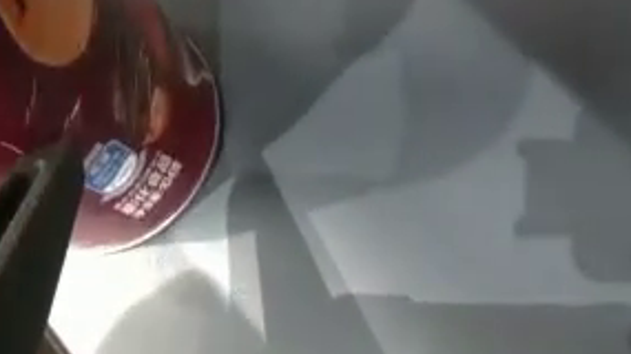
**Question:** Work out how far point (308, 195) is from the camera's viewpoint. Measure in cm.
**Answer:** 20.0 centimetres

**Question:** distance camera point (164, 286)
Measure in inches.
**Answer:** 8.0 inches

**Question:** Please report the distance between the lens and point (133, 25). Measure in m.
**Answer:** 0.145 metres

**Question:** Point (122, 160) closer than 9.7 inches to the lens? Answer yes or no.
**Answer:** yes

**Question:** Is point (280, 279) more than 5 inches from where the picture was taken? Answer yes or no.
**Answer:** yes

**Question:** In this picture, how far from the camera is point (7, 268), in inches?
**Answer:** 3.6 inches

